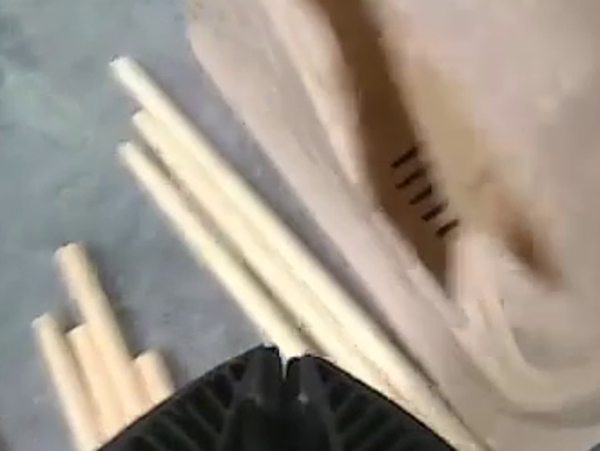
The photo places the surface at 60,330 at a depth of 19.5 cm.
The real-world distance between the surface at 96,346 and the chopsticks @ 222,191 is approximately 4.6 cm.
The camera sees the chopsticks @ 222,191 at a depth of 20.0 cm.
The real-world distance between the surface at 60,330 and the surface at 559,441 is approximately 11.5 cm.
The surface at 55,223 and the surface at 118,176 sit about 1.9 cm from each other.
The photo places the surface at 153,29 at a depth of 22.0 cm.
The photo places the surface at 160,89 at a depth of 21.3 cm.
